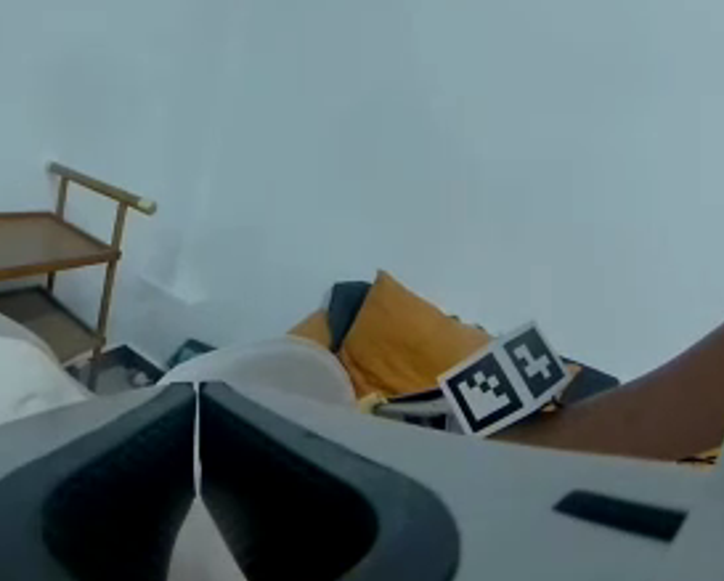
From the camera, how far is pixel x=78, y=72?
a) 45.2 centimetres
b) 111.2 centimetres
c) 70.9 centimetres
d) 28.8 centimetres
c
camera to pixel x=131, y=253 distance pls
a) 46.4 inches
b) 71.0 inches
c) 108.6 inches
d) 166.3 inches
a
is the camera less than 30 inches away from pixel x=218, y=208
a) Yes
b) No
b
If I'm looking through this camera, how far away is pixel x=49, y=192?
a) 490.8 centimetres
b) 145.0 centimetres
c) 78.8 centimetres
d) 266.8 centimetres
c
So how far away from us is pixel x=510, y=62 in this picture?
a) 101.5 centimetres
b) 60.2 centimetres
a
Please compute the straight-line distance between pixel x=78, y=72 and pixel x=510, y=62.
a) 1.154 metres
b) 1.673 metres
a
